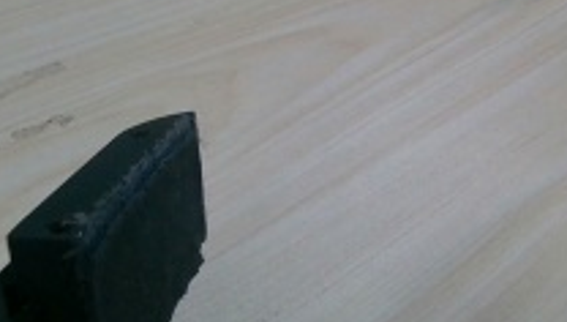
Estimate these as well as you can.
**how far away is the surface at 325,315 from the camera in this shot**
approx. 17.3 cm

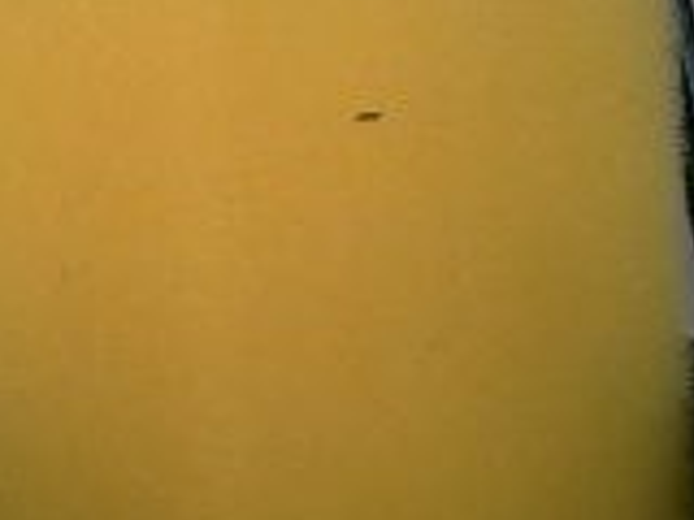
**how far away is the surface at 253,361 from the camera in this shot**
approx. 6.6 cm

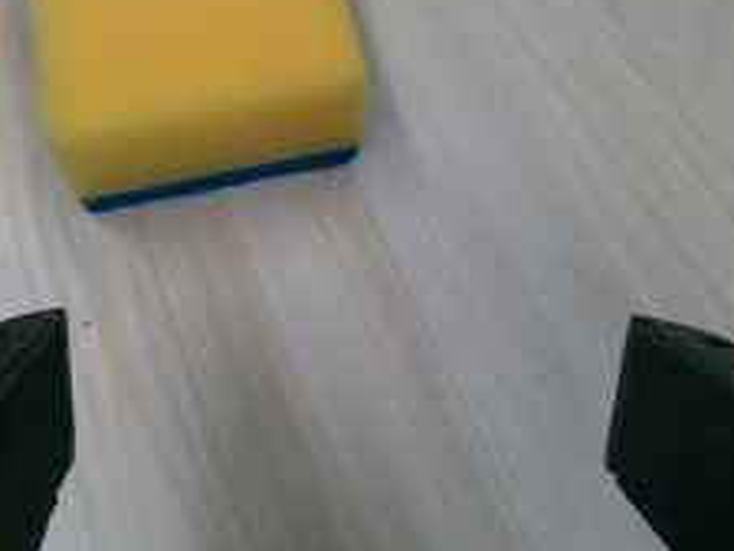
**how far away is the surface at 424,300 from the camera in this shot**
approx. 17.0 cm

